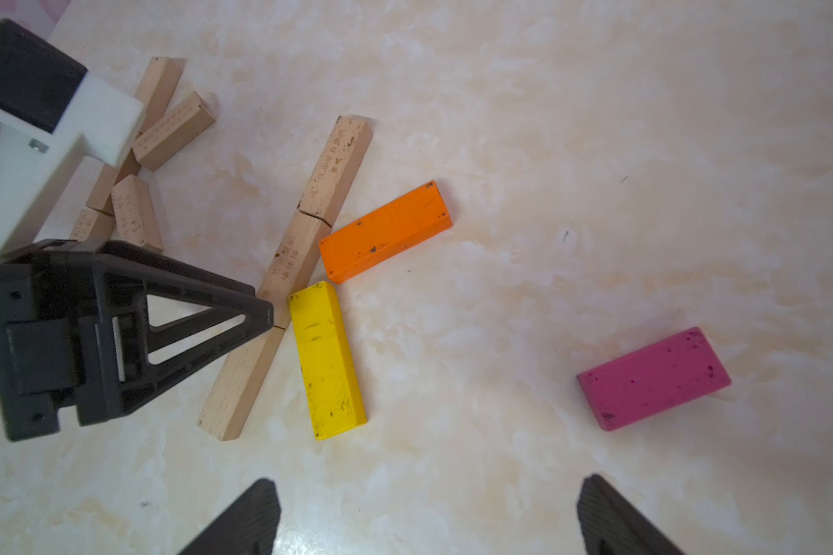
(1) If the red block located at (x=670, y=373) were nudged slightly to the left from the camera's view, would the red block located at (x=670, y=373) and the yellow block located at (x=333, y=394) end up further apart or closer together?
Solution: closer together
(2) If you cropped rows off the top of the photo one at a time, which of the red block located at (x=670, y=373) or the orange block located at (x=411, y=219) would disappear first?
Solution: the orange block
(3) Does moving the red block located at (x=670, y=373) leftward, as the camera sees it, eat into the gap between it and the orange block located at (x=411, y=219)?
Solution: yes
